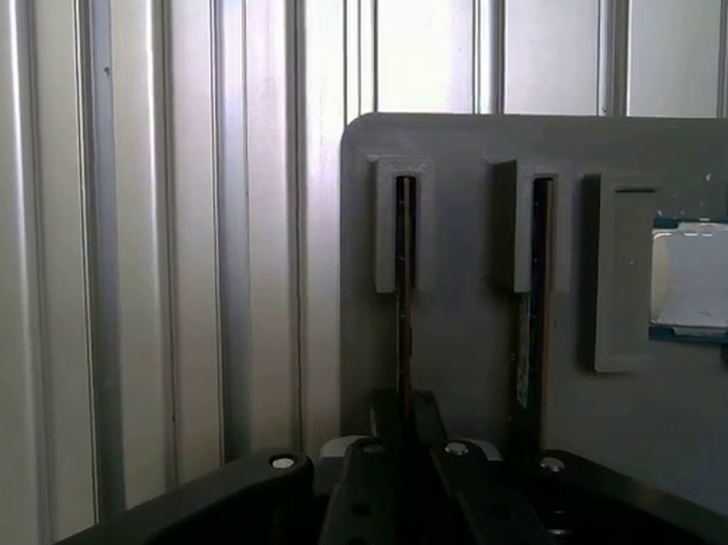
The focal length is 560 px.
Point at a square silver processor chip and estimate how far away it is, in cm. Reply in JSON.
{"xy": [710, 294], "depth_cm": 15.9}
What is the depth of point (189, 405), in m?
0.172
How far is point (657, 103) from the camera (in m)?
0.172
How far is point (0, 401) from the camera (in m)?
0.169
